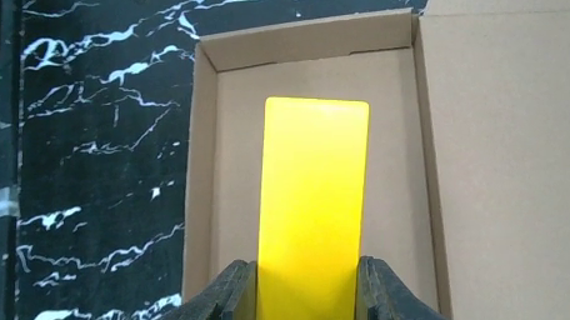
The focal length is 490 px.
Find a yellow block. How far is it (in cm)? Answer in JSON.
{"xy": [315, 138], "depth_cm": 13.5}
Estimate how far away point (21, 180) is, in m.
0.33
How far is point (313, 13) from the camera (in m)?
0.33
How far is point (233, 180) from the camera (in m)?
0.30
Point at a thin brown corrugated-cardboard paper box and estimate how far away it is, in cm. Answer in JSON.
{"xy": [551, 156], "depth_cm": 25.1}
